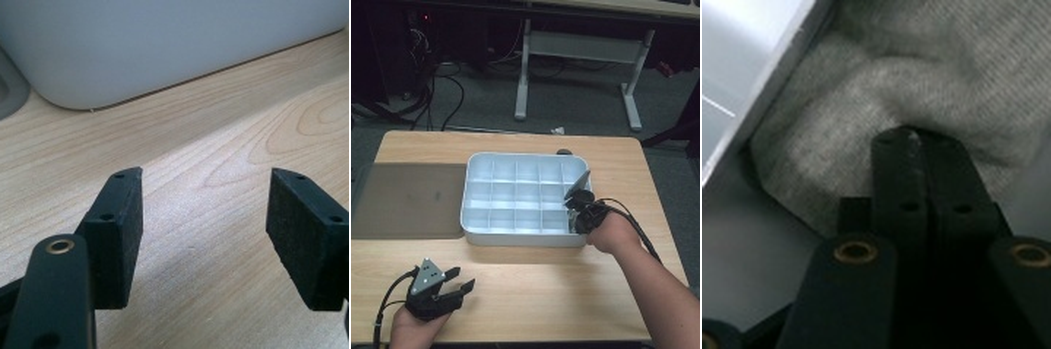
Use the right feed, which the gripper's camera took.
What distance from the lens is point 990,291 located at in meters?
0.069

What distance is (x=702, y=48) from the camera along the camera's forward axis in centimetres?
12.6

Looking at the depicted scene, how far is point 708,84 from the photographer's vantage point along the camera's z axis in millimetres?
128

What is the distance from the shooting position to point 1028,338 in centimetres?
5.7

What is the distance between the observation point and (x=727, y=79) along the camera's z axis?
0.128 metres

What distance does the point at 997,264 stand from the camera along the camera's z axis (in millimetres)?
68

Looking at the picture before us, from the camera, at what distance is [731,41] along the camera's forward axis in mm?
126

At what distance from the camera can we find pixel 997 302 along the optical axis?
66 millimetres

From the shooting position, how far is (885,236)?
7.7 centimetres
